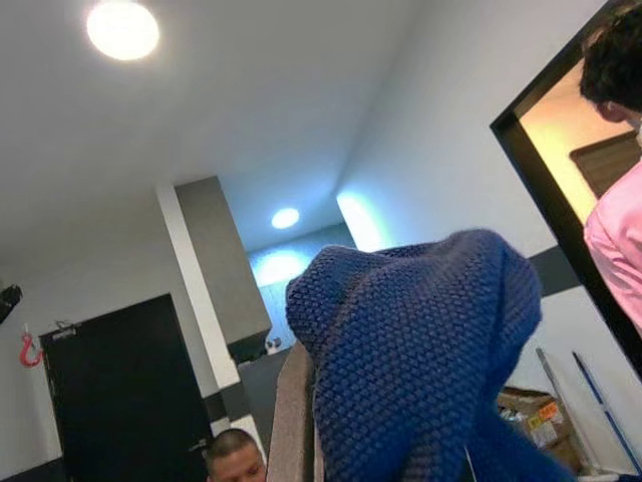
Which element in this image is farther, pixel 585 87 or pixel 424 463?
pixel 585 87

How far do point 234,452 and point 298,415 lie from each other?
1.23 metres

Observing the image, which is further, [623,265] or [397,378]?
[623,265]

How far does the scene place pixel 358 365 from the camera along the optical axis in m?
0.06

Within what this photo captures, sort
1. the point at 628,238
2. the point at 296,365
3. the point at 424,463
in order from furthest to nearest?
the point at 628,238
the point at 296,365
the point at 424,463

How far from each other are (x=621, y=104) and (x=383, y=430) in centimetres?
105.0

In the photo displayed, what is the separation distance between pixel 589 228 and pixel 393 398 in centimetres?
93.1

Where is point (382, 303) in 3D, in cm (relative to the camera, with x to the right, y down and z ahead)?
(1.0, 1.0, 6.6)

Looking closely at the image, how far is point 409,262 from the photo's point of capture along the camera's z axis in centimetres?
7.3

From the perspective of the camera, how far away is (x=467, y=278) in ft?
0.22

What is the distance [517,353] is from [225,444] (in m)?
1.26

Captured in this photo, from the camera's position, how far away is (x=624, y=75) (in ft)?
2.69

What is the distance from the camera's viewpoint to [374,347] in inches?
2.46

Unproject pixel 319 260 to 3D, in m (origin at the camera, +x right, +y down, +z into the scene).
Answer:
(0.000, 0.004, 0.078)

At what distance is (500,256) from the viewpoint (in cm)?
7.2

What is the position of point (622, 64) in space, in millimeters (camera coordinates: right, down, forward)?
(607, -355, 817)

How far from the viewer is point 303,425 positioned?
6.9 centimetres

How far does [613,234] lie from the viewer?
0.77 meters

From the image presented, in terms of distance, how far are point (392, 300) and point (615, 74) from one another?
3.369 feet

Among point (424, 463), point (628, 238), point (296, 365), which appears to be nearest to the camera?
point (424, 463)

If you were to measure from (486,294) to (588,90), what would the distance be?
3.485ft

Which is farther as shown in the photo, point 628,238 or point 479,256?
point 628,238

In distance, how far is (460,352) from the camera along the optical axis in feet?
0.20
